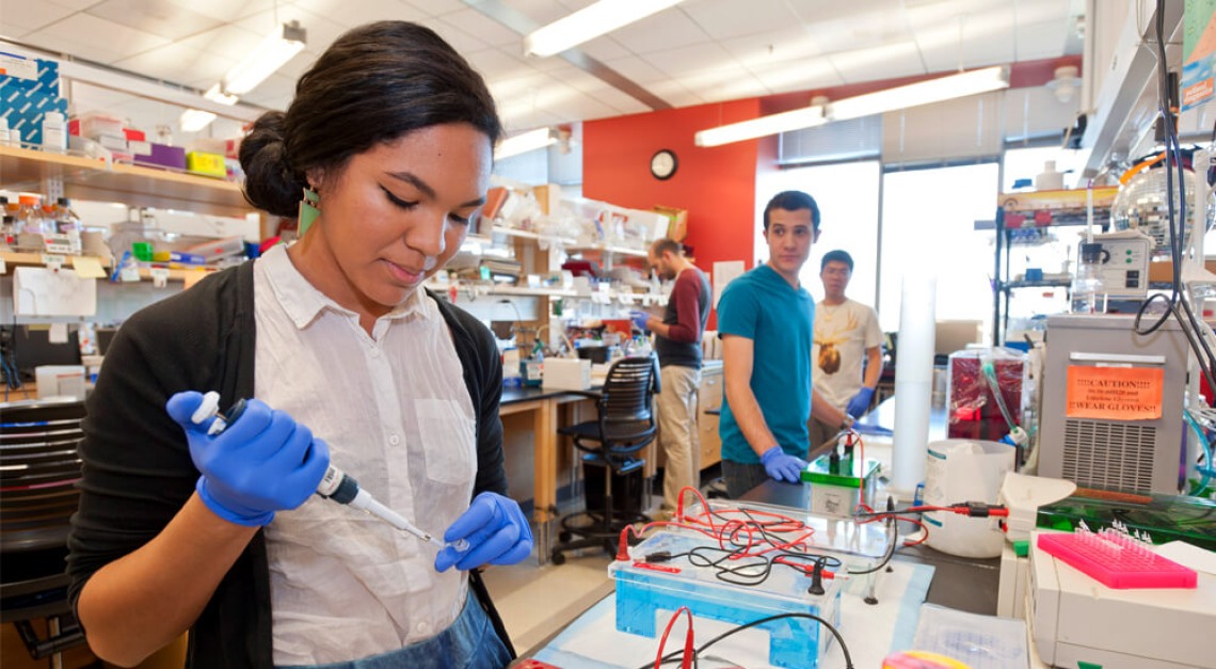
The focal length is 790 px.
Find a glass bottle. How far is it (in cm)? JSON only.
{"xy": [1090, 280], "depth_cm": 135.6}
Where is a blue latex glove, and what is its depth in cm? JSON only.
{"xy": [252, 461], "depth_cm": 65.8}
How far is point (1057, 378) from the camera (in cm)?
119.2
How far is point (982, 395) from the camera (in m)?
1.513
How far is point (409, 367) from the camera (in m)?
0.892
